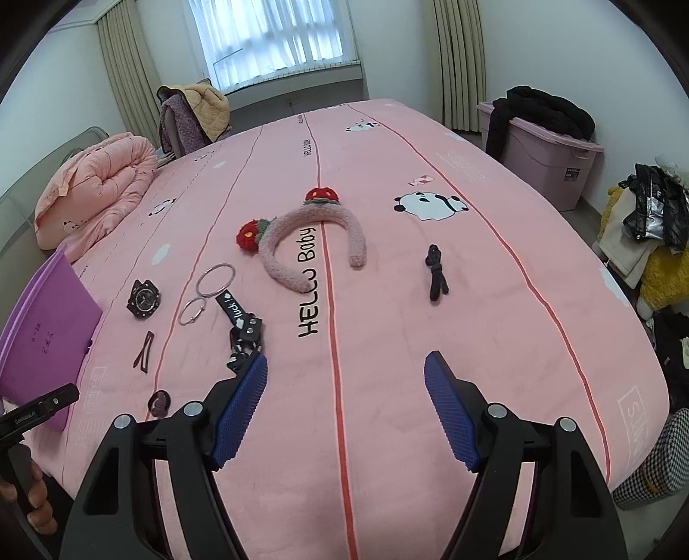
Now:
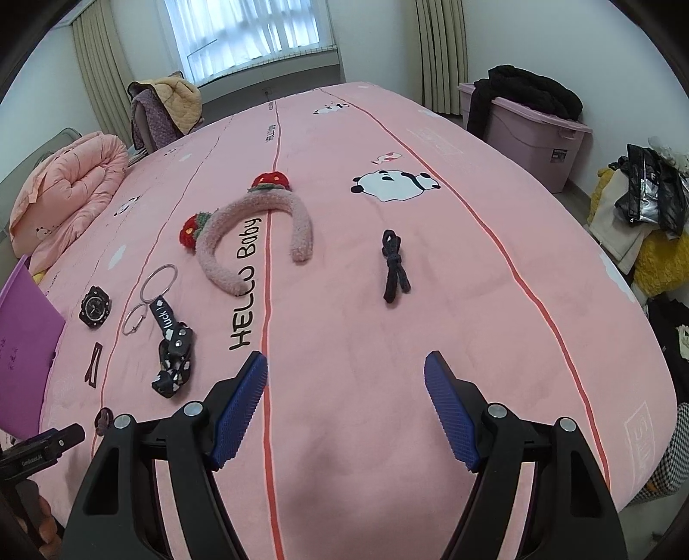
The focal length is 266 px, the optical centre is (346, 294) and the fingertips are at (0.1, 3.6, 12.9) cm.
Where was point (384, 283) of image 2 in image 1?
[429, 286]
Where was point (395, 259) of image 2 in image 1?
[438, 268]
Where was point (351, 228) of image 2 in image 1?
[398, 241]
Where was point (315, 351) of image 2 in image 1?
[377, 337]
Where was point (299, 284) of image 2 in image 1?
[357, 285]
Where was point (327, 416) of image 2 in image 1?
[390, 389]
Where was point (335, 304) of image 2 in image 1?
[390, 302]
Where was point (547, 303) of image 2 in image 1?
[554, 306]
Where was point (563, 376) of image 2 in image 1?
[566, 360]
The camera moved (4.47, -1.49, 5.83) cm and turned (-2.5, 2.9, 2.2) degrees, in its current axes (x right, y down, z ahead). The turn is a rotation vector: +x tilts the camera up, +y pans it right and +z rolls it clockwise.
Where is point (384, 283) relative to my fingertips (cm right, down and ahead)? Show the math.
Same point in image 1: (429, 286)
Lens distortion: too large to triangulate
Depth by eye: about 23.9 cm
Right of the camera = (x - centre x) * depth / focal length = (384 - 346) * 23.9 / 266 = 3.4 cm
Down from the camera = (y - centre y) * depth / focal length = (283 - 294) * 23.9 / 266 = -1.0 cm
Offset = (right, down, depth) - fingertips = (3.4, -1.0, 23.9) - (0.1, 3.6, 12.9) = (3.3, -4.6, 11.0) cm
Between the fingers? no
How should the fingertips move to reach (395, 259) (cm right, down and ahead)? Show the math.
Same point in image 1: (438, 268)
Lens distortion: too large to triangulate
Depth by eye: about 22.9 cm
Right of the camera = (x - centre x) * depth / focal length = (395 - 346) * 22.9 / 266 = 4.2 cm
Down from the camera = (y - centre y) * depth / focal length = (259 - 294) * 22.9 / 266 = -3.0 cm
Offset = (right, down, depth) - fingertips = (4.2, -3.0, 22.9) - (0.1, 3.6, 12.9) = (4.1, -6.6, 10.0) cm
Between the fingers? no
